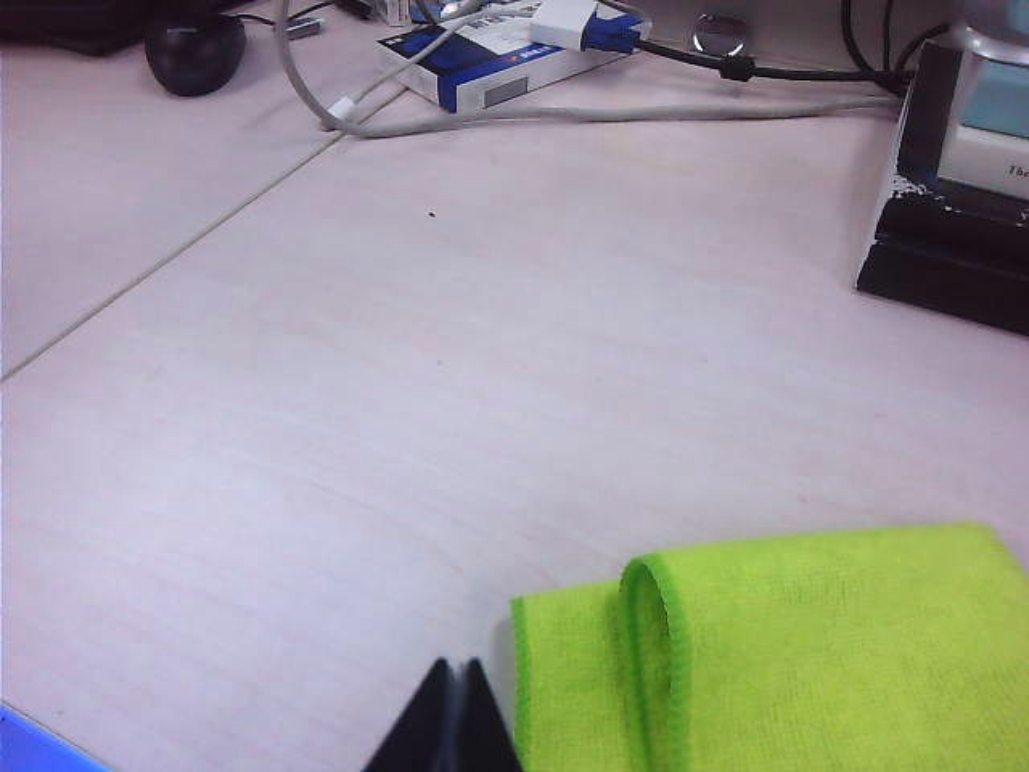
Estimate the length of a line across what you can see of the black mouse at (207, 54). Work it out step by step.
Actual size ≈ 6.3 cm
Endpoints: (147, 54), (241, 54)
Apparent size = 241 - 147 = 94 px
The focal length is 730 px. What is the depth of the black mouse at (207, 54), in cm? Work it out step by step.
Distance = focal length × actual size / apparent size = 730 × 6.3 / 94 = 48.9 cm
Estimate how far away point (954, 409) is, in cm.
31.2
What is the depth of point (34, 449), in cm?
28.7
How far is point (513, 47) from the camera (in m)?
0.524
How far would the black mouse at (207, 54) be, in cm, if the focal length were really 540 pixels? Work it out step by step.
Distance = focal length × actual size / apparent size = 540 × 6.3 / 94 = 36.2 cm
